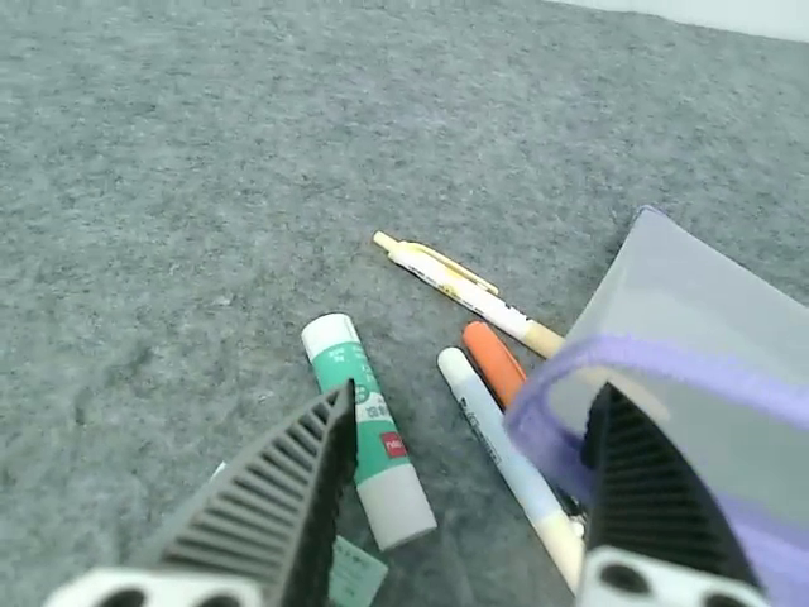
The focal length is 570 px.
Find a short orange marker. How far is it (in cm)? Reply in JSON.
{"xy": [493, 361], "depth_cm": 22.5}
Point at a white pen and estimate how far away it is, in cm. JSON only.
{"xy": [501, 449], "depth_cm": 20.6}
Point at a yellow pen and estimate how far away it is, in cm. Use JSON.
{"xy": [458, 286], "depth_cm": 24.8}
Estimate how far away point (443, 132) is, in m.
0.313
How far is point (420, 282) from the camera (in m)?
0.250
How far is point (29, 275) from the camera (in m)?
0.209
